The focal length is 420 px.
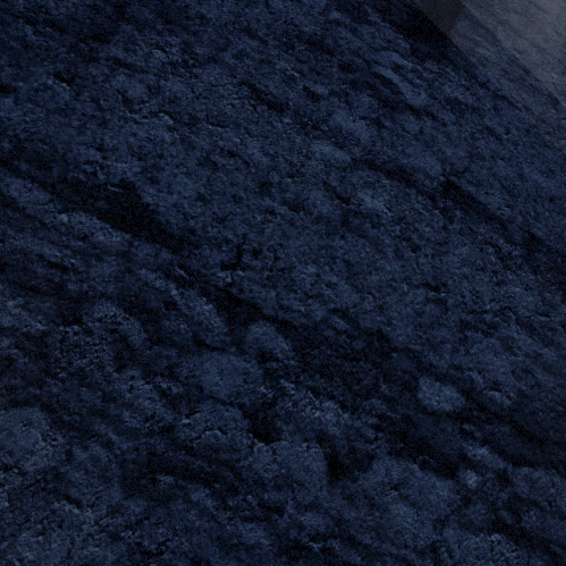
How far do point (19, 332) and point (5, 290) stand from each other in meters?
0.16

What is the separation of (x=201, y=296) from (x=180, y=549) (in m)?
0.86

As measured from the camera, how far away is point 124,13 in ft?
6.60

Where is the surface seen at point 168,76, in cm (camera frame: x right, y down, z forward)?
(-49, -91, 196)

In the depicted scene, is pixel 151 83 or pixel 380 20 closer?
pixel 151 83

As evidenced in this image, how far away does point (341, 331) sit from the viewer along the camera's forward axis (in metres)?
1.74

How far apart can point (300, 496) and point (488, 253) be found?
4.66ft

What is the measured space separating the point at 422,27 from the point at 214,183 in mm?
1625

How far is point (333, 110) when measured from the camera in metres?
2.09

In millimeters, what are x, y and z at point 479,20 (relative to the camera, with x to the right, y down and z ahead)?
(1221, -1621, 2542)

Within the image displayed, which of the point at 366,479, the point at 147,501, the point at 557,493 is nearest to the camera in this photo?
the point at 147,501

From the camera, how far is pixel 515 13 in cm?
264

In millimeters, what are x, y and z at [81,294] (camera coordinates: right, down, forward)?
(-709, 43, 1594)

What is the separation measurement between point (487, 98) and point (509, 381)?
161 cm

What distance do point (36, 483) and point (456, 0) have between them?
3211 millimetres

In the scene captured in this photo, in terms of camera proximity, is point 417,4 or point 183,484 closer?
point 183,484

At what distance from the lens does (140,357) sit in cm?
156

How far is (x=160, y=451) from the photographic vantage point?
148cm

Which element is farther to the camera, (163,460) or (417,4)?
(417,4)

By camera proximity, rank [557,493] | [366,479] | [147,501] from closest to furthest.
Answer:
1. [147,501]
2. [366,479]
3. [557,493]

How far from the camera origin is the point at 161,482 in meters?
1.45

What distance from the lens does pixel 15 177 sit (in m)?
1.68

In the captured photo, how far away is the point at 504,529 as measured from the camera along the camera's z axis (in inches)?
63.2
